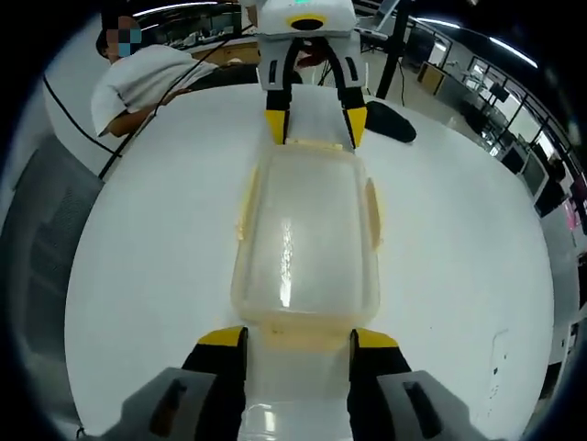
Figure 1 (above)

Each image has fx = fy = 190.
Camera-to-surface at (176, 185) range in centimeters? 18.2 cm
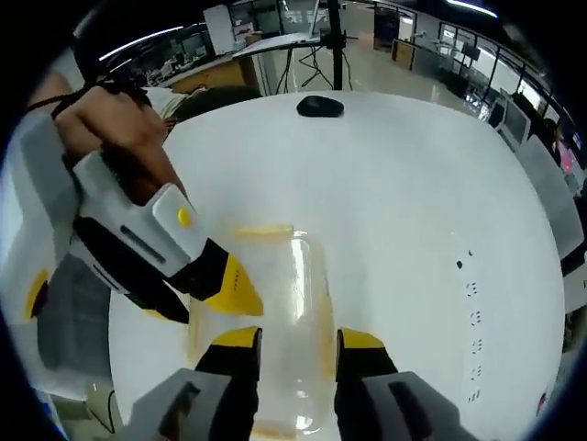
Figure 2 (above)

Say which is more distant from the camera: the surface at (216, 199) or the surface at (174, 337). The surface at (216, 199)
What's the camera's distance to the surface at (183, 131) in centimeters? 41.0 cm
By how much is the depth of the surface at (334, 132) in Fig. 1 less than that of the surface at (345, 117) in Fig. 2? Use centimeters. 11.7 cm
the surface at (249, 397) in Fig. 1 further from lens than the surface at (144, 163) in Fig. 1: Nope
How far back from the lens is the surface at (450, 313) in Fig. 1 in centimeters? 13.3 cm
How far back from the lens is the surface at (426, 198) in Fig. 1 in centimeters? 19.1 cm
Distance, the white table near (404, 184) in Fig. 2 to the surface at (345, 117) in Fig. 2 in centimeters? 20.3 cm
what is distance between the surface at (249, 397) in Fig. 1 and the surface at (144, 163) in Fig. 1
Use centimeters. 30.3 cm
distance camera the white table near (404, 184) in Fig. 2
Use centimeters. 25.8 cm
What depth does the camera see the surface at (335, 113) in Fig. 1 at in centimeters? 25.6 cm
